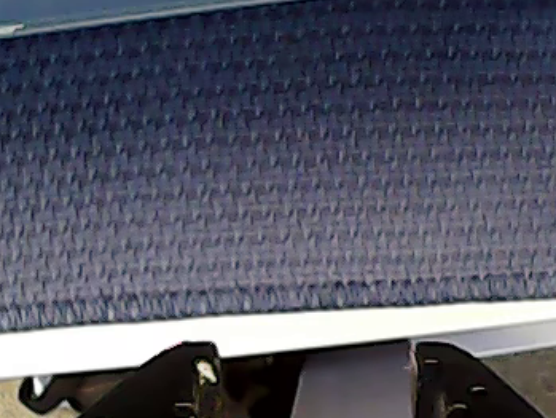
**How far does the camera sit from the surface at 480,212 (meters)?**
About 0.280 m from the camera.

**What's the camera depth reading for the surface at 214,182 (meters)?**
I'd estimate 0.281 m.

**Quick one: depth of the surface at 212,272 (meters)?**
Maybe 0.285 m.

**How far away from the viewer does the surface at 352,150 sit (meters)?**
Depth: 0.279 m.

